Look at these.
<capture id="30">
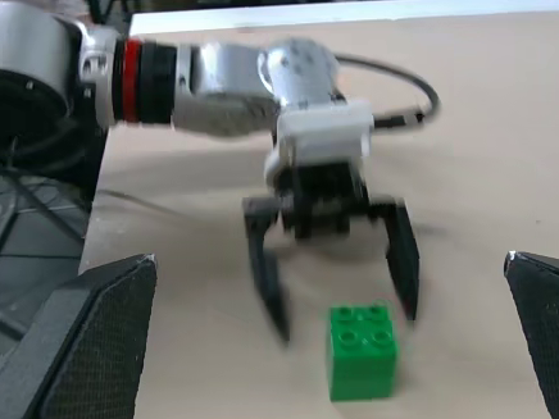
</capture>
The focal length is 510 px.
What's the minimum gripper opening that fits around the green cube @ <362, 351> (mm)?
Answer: 31
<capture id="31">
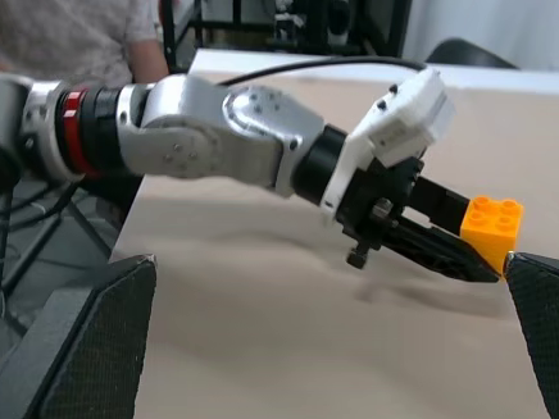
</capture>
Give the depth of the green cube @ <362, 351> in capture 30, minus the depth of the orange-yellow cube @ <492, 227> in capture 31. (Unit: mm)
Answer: -95
